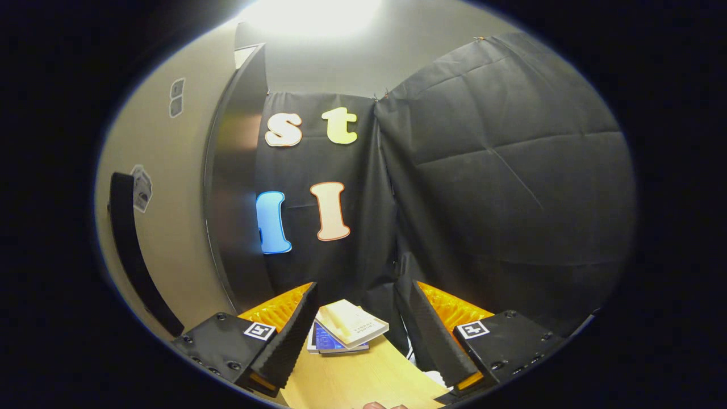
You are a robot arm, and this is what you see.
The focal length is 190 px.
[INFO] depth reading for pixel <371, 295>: 85.0 cm
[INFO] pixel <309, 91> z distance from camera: 81.2 cm
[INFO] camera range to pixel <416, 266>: 79.6 cm
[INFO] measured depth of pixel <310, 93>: 80.9 cm
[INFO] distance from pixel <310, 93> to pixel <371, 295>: 133.6 cm
